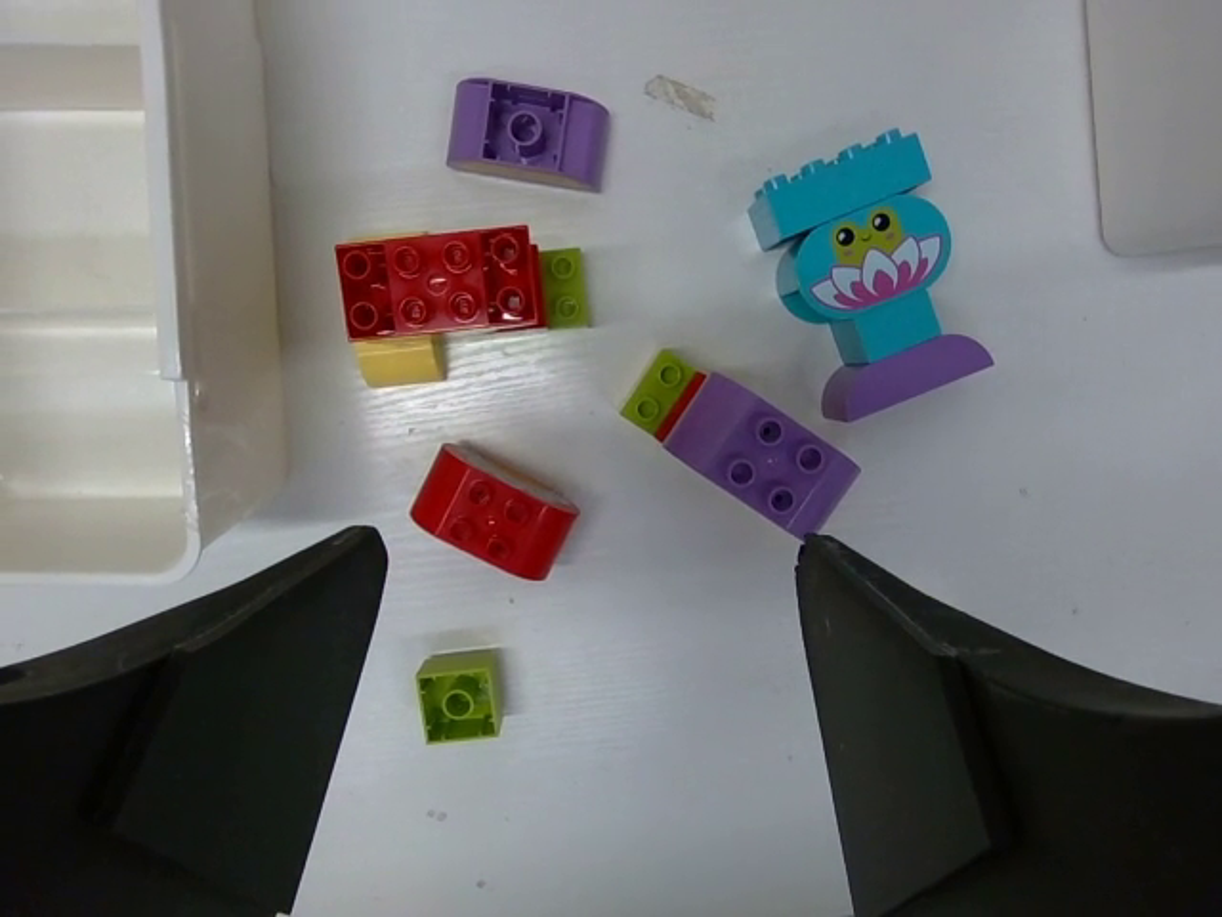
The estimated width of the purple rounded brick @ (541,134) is 3.5 cm.
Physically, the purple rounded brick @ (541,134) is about 6.0 cm in length.
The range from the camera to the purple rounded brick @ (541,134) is 29.4 cm.
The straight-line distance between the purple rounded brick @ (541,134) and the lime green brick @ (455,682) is 23.0 cm.
